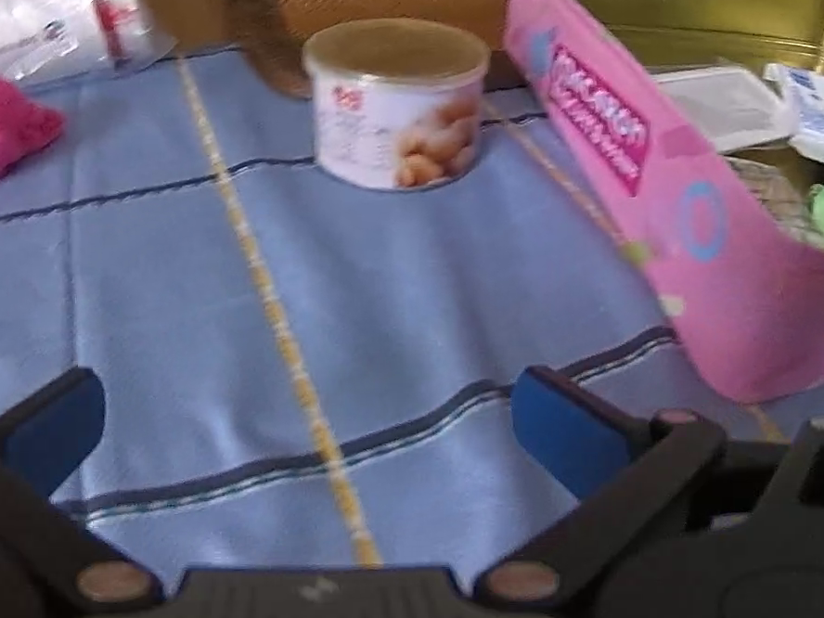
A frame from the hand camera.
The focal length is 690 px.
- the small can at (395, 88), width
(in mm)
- 74 millimeters
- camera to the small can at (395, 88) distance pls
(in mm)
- 282 millimeters
